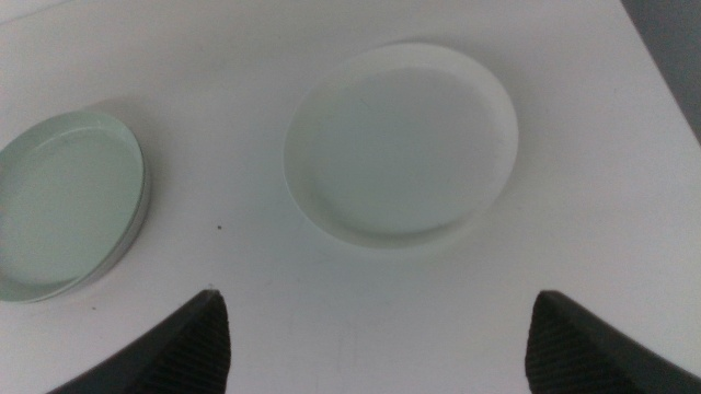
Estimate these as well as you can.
- Which is more near to the fingers, the mint green bowl at pixel (66,208) or the white bowl at pixel (400,142)?
- The white bowl is nearer.
